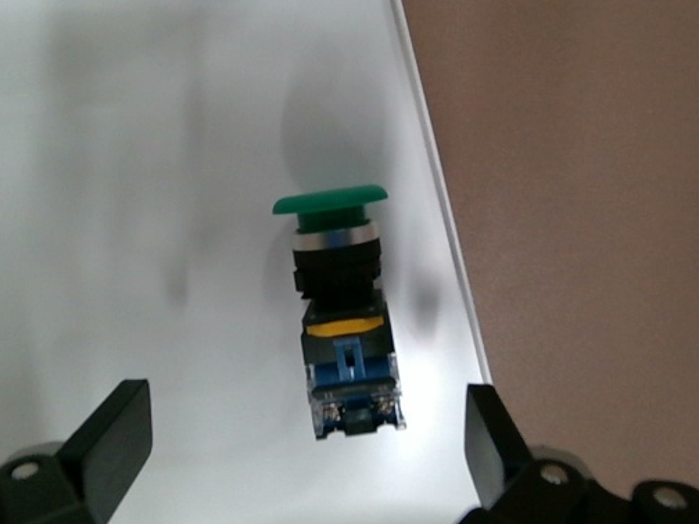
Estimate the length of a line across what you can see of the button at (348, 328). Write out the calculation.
Actual span ~ 7.5 cm
Edges: (329, 192), (364, 433)
Span in pixels = sqrt((364 - 329)**2 + (433 - 192)**2) = 244 px
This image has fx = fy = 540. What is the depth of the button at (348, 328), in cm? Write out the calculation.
Distance from the camera = focal length * actual span / span in pixels = 540 * 7.5 / 244 = 16.6 cm
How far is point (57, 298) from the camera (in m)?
0.209
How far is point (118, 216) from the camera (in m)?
0.207
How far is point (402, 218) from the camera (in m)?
0.206
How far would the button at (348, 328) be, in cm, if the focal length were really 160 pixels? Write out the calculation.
Distance from the camera = focal length * actual span / span in pixels = 160 * 7.5 / 244 = 4.9 cm
